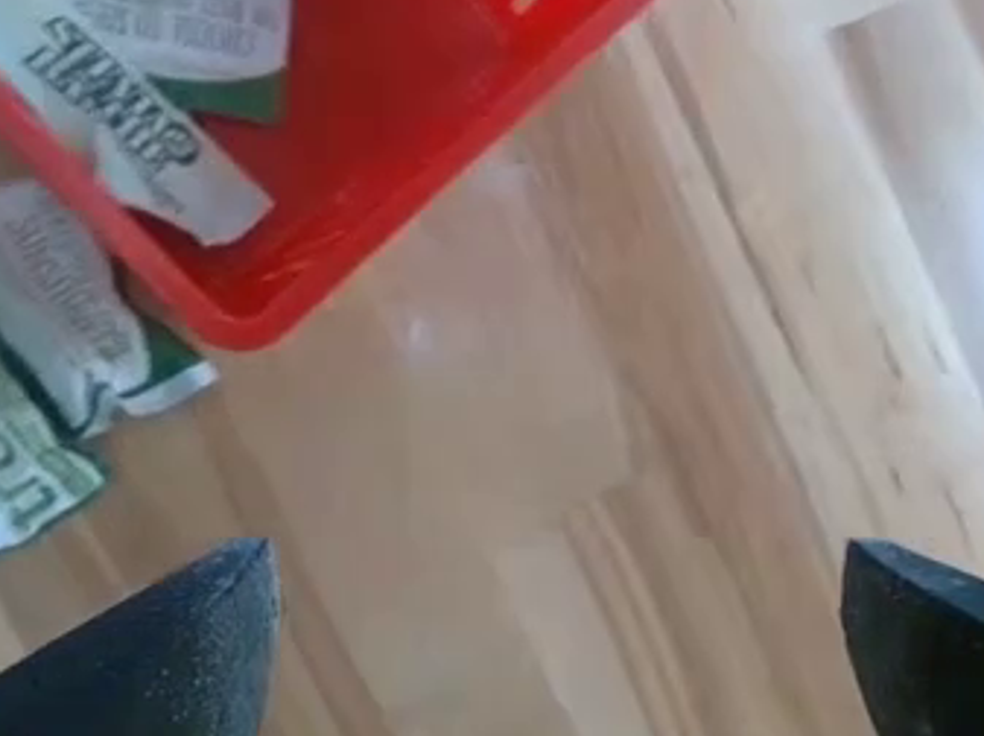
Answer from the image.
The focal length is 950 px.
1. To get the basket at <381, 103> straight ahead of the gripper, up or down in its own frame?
up
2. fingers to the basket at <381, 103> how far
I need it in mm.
approx 127 mm
